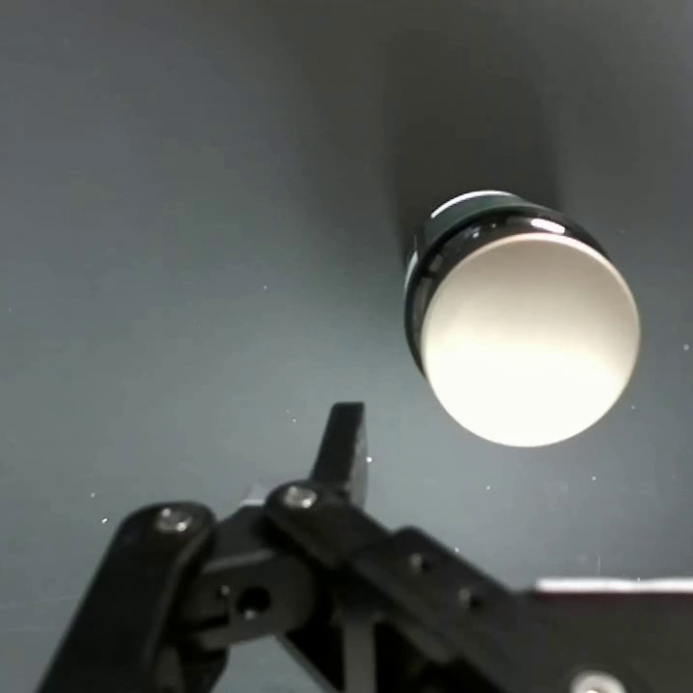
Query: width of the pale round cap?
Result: 2.1 in or so.
